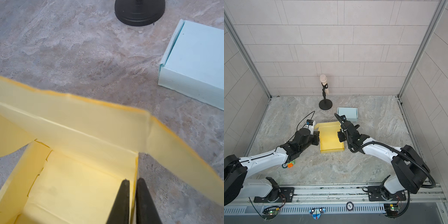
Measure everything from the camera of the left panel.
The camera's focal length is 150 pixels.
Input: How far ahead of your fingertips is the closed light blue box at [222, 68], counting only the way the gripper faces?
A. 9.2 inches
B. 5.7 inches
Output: B.
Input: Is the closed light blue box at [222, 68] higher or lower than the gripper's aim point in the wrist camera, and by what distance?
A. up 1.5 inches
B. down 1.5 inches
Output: A.
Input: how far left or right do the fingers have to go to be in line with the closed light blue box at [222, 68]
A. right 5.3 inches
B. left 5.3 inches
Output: A.
